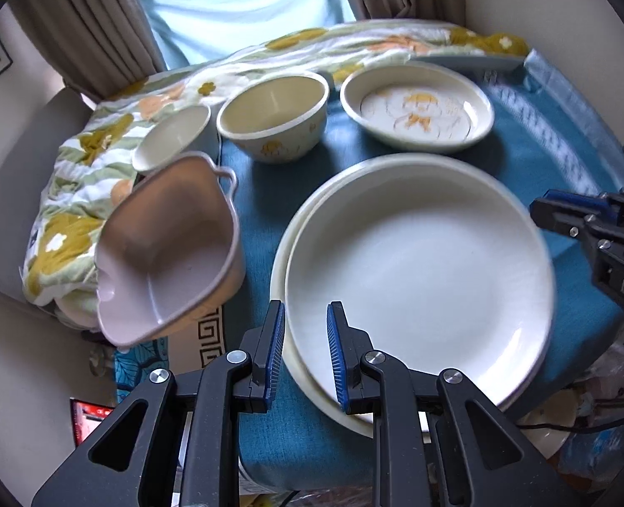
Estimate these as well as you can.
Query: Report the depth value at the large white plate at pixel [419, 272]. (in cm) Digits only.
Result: 15.5
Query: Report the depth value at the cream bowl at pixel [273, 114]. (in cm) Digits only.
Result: 26.9
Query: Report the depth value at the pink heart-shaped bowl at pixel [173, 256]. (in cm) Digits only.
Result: 23.5
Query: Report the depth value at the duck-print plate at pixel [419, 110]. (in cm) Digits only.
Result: 25.5
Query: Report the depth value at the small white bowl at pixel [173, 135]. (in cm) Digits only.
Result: 28.9
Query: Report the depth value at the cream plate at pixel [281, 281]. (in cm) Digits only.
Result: 16.4
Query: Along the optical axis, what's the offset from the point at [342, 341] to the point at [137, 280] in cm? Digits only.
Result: 13.0
